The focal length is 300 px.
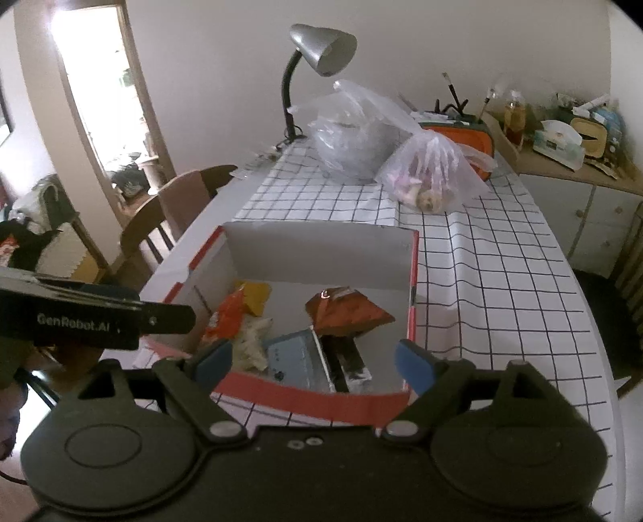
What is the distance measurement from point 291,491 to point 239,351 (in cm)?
30.6

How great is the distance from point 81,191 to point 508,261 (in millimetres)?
2232

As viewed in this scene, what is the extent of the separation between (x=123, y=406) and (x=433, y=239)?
0.504 meters

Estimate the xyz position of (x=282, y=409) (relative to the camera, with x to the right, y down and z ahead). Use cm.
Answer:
(-3.8, 15.2, 30.7)

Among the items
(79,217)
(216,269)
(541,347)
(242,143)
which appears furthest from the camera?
(79,217)

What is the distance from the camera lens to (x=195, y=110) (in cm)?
96.6

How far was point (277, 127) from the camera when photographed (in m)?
0.972

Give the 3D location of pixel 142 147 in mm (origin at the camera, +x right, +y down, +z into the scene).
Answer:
(-1893, -1370, 2641)

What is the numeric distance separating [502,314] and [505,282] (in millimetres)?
66

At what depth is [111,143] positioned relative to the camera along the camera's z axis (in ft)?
7.757

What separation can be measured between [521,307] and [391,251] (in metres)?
0.213

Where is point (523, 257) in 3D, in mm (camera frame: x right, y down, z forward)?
(350, -26, 417)

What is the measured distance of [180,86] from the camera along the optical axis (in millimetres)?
899

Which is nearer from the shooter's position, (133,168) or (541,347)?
(541,347)

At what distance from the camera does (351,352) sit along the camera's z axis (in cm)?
32.8

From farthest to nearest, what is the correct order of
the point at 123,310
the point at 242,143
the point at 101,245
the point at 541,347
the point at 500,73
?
1. the point at 101,245
2. the point at 242,143
3. the point at 500,73
4. the point at 541,347
5. the point at 123,310

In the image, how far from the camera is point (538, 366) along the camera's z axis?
0.929ft

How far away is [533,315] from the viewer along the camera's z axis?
0.336 metres

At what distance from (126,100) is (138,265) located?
5.718 feet

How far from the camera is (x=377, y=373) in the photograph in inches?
12.81

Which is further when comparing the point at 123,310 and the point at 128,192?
the point at 128,192

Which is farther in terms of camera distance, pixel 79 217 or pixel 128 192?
pixel 128 192

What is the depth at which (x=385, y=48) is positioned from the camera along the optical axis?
28.22 inches
